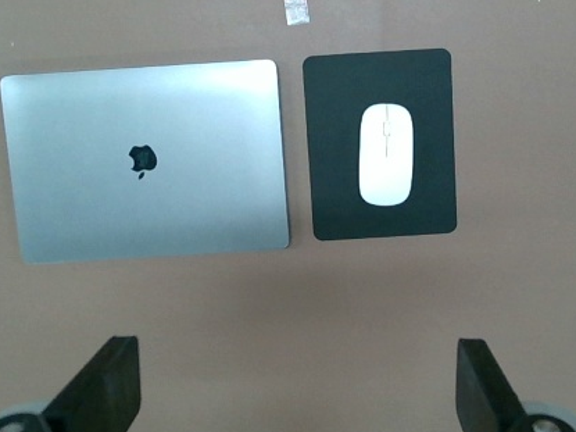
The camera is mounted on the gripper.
How far left/right must the TCP travel to sit in line with the white mouse, in meters? Format: JSON Positive means right. Answer: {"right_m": 0.069}
distance from camera to the white mouse, in meters? Format: JSON Answer: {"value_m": 0.598}
